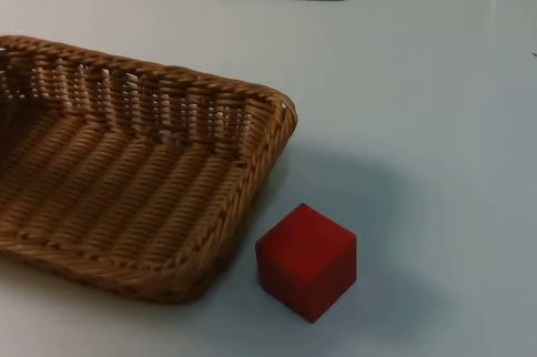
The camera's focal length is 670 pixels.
Which image direction, right or left, takes a centred tool away from the basket @ (x=133, y=179)?
right
For someone standing in front of the camera and facing it, is the basket @ (x=133, y=179) to their left or right?
right
